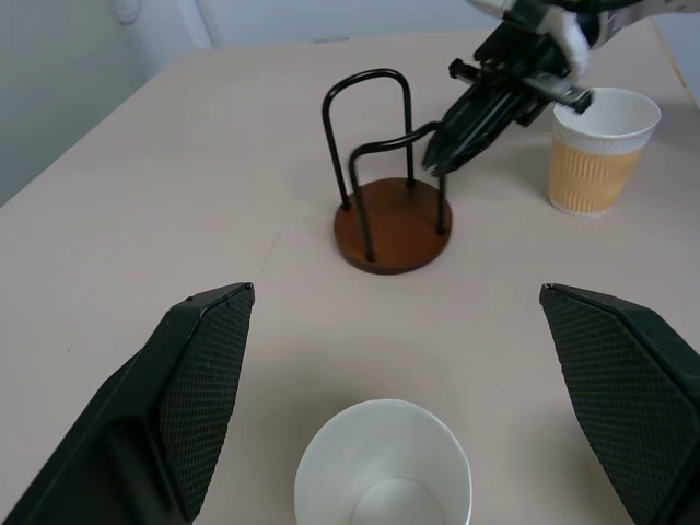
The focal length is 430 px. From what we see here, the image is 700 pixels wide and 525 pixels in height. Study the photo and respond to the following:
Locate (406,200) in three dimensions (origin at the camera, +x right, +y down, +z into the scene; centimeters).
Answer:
(5.3, -6.0, 40.7)

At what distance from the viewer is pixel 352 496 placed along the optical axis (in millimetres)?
248

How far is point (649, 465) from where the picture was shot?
0.217 ft

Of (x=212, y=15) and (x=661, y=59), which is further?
(x=212, y=15)

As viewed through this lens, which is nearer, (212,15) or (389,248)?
(389,248)

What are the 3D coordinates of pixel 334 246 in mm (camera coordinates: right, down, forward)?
(-14, -16, 394)

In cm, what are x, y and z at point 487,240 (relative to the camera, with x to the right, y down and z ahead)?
(11.7, -2.1, 36.9)

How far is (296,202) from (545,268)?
0.24 metres

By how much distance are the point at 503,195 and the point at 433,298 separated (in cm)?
13.4

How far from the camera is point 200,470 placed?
0.07 meters

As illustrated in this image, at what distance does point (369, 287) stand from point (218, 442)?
27.9 cm

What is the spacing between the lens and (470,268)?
0.35 meters

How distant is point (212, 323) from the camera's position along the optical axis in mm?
78

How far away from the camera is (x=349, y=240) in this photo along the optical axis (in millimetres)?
385

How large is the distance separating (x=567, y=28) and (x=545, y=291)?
245 mm

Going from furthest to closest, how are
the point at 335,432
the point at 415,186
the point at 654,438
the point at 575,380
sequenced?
1. the point at 415,186
2. the point at 335,432
3. the point at 575,380
4. the point at 654,438

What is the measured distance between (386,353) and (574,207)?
20.9 centimetres

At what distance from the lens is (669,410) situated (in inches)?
2.45

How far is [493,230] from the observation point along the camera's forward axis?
0.38 m

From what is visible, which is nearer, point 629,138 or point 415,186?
point 629,138

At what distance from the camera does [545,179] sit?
1.330 feet

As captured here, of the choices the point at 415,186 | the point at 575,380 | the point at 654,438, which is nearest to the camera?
the point at 654,438

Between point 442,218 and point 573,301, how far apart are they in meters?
0.29
